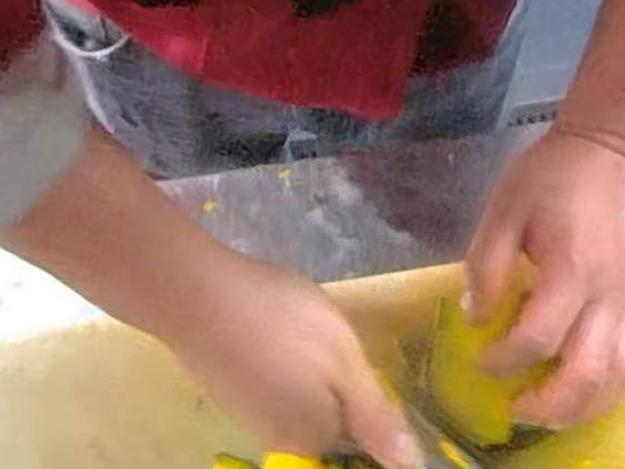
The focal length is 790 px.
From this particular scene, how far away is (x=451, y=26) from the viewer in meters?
0.407

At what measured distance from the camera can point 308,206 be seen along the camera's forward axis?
1.676 ft

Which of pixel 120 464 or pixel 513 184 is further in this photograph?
pixel 120 464

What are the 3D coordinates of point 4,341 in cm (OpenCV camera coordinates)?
(-18.1, 6.4, 47.7)

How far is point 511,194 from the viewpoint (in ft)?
1.301

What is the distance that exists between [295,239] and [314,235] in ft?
0.040

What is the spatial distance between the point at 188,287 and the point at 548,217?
7.01 inches

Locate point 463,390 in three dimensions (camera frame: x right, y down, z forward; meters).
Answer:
(0.082, 0.084, 0.416)

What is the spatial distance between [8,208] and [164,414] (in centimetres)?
20.1

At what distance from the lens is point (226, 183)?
0.519 meters

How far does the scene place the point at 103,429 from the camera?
45.4 centimetres

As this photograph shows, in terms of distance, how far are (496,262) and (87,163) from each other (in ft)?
0.653

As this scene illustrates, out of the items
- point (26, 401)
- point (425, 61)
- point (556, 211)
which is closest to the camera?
point (556, 211)

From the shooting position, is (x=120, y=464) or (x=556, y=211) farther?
(x=120, y=464)

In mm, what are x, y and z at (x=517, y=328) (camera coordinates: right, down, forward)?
(99, 45, 372)

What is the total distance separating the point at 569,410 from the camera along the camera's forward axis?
0.378 meters

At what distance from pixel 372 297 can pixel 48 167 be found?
235 mm

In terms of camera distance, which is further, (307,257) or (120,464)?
(307,257)

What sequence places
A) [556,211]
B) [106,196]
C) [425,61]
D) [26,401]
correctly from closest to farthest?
[106,196], [556,211], [425,61], [26,401]

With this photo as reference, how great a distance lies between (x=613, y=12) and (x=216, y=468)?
1.041 ft

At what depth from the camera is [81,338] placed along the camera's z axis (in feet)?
1.584

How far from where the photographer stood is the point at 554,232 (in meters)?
0.377

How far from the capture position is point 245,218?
0.511 meters
